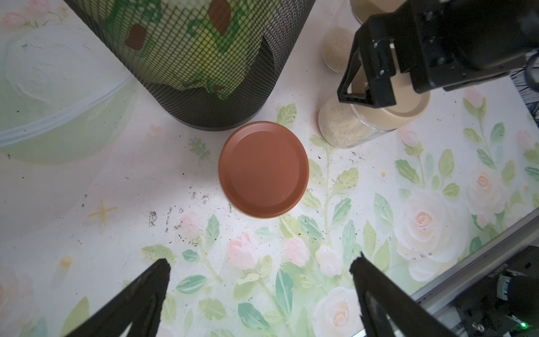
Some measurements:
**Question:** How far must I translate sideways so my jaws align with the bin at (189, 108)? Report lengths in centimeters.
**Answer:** Roughly 8.8 centimetres left.

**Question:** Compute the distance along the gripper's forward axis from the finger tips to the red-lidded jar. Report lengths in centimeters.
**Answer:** The red-lidded jar: 8.2 centimetres.

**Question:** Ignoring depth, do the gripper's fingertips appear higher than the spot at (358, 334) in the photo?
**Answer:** Yes.

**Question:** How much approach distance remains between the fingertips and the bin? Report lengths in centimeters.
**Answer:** Approx. 16.6 centimetres.

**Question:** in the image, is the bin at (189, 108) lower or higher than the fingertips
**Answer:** In the image, the bin at (189, 108) appears higher than the fingertips.

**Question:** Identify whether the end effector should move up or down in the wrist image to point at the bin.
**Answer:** The answer is up.

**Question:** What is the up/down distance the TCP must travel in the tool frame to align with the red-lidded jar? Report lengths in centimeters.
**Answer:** A correction of 1.0 centimetres up.

